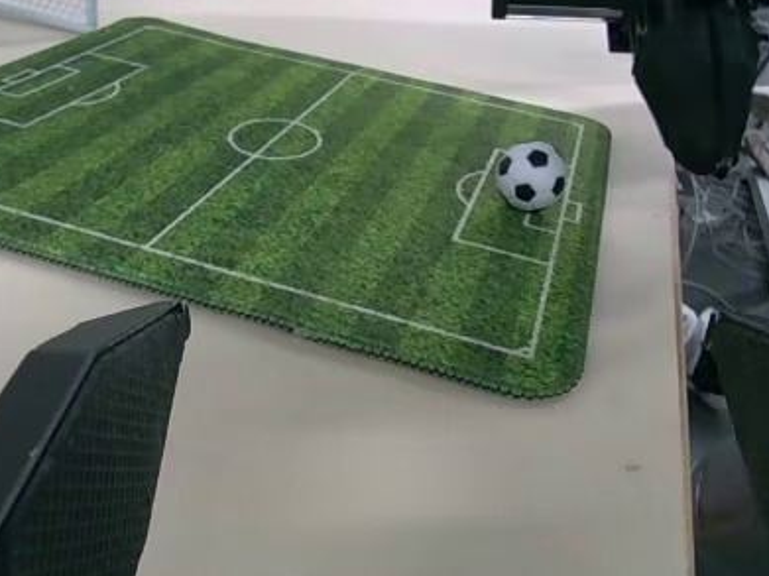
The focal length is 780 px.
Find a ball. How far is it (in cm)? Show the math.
Location: (530, 173)
Opposite edges: (532, 142), (532, 211)
Size in pixels = 211 − 142 = 69 px
True size ≈ 2.3 cm
Depth = focal length × true size ÷ size in pixels = 780 × 2.3 ÷ 69 = 26.0 cm
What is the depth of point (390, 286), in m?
0.211
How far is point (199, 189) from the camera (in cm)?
24.1
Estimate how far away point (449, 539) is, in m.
0.146
